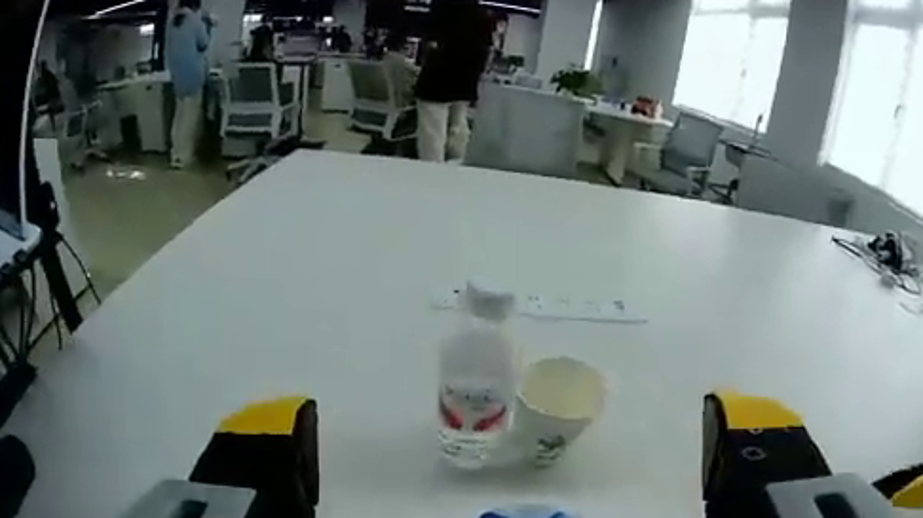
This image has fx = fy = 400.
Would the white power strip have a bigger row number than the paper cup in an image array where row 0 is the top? no
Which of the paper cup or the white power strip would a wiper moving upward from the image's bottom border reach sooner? the paper cup
